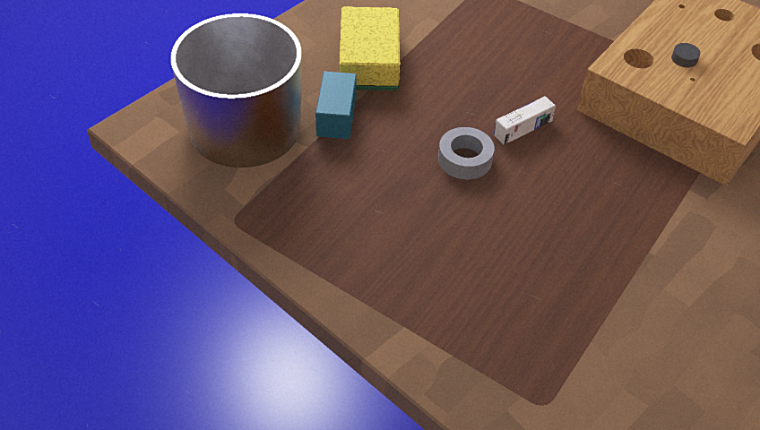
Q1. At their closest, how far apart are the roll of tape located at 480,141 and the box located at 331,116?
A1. 9cm

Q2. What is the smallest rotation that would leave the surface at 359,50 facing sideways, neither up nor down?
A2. 90°

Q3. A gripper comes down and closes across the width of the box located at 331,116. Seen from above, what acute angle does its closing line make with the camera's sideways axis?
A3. 3°

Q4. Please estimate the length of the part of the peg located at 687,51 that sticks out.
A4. 1cm

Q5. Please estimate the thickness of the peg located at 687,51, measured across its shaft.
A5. 3cm

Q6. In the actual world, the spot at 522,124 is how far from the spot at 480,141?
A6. 5cm

